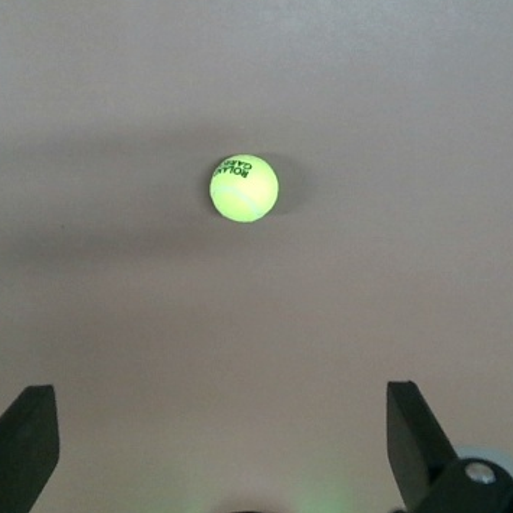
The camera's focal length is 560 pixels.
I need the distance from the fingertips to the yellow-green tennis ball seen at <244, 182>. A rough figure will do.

38 cm

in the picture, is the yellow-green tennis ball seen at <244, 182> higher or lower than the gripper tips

higher

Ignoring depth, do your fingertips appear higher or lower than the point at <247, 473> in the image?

higher

